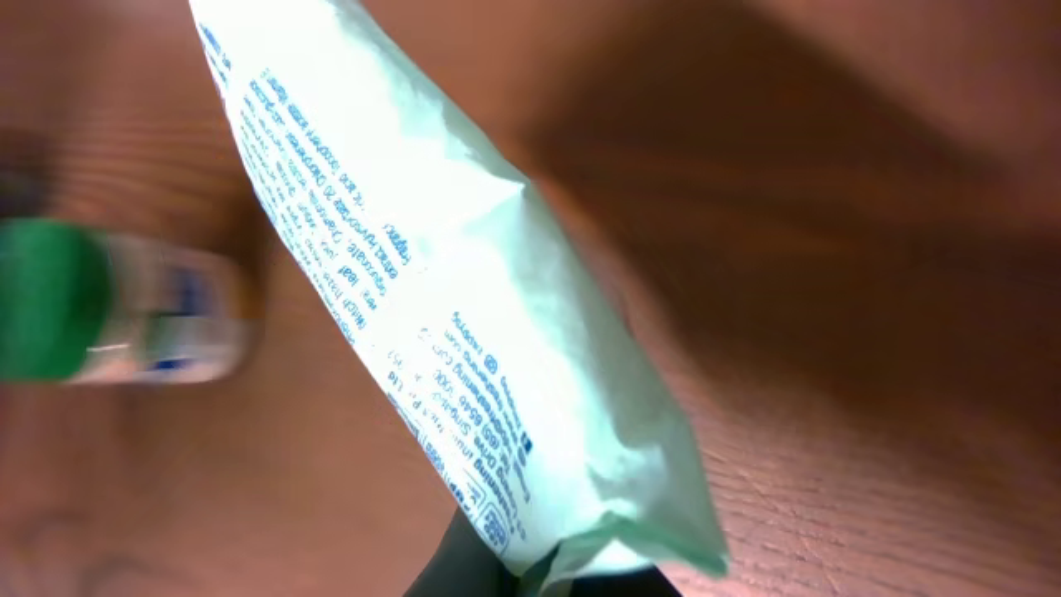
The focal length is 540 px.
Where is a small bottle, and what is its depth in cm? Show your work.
Pixel: (123, 305)
Endpoints: (125, 237), (125, 382)
Size in the image = 382 − 237 = 145 px
Real size ≈ 6.2 cm
Distance from the camera = focal length × real size / size in the image = 540 × 6.2 / 145 = 23.1 cm
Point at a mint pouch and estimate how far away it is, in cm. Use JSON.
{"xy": [506, 362], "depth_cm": 6.9}
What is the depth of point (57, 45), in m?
0.45
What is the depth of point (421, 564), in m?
0.19
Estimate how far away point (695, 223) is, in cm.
16.3
